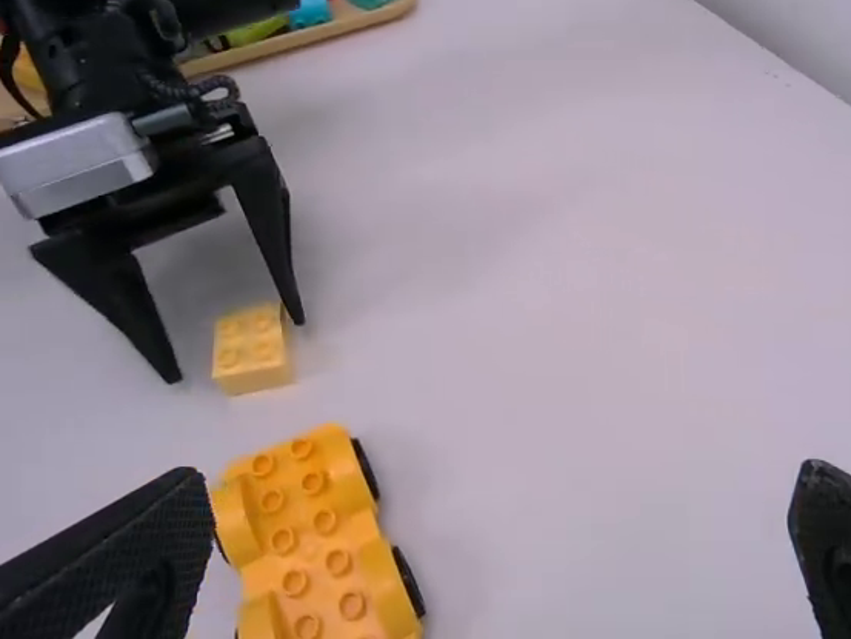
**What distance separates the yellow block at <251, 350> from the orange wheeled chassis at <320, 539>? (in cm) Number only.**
9

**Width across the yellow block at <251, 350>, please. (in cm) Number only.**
3

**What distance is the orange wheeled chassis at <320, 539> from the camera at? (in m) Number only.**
0.22

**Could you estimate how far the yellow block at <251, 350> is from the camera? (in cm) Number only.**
27

